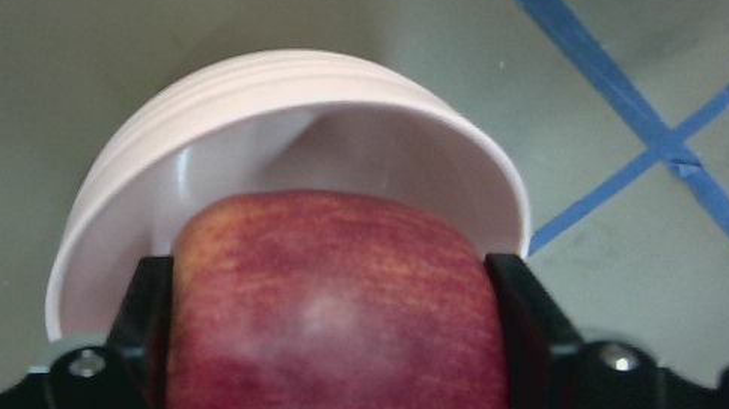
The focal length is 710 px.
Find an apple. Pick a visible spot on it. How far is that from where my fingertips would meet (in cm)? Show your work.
Where the fingertips would meet: pixel (328, 290), depth: about 15.9 cm
Apple: pixel (336, 354), depth: about 11.9 cm
Forward = object depth - fingertip depth = 11.9 - 15.9 = -4.0 cm
Right of the fingertips: about -0.1 cm
Down from the fingertips: about 0.1 cm
Distance = sqrt(forward^2 + right^2 + down^2) = sqrt((-4.0)^2 + (-0.1)^2 + 0.1^2) = 4.0 cm
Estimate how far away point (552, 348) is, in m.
0.11
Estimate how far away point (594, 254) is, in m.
0.28
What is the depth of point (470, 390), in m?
0.12
